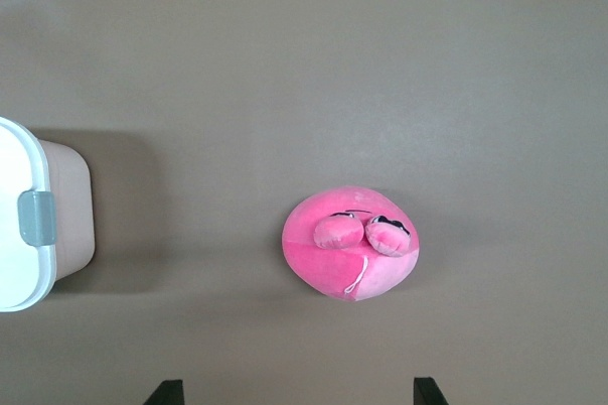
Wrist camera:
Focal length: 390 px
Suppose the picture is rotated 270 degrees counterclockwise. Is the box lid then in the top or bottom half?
top
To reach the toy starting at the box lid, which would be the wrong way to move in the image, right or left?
left
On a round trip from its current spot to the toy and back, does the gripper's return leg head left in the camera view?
yes
